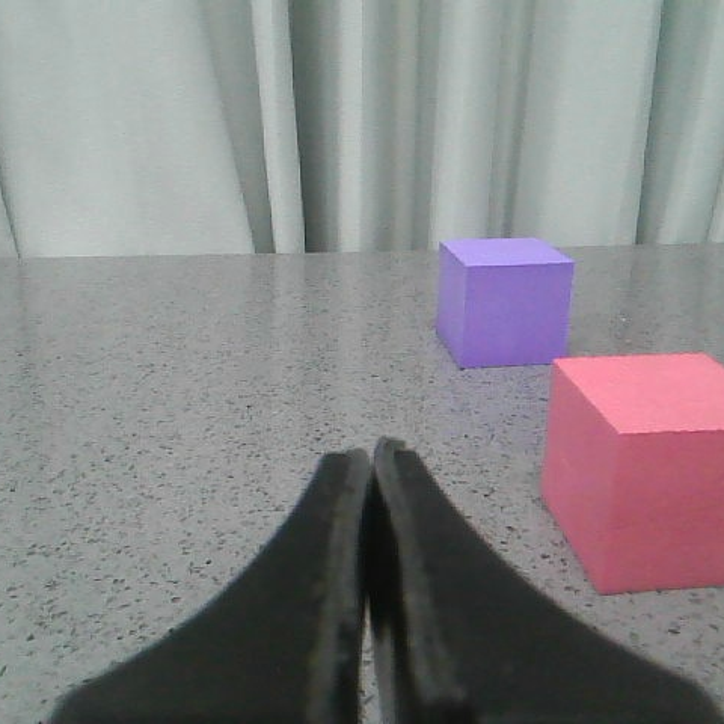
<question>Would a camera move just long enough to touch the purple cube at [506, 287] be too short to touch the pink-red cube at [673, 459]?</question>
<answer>no</answer>
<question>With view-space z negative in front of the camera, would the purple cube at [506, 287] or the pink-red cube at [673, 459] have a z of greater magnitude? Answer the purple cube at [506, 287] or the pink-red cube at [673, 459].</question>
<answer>the purple cube</answer>
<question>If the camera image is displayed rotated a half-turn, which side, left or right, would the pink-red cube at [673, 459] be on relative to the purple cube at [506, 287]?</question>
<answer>left</answer>
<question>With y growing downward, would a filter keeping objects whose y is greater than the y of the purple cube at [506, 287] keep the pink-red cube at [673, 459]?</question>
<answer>yes</answer>
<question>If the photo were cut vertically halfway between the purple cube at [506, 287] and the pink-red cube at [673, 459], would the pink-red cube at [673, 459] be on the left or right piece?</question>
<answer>right</answer>
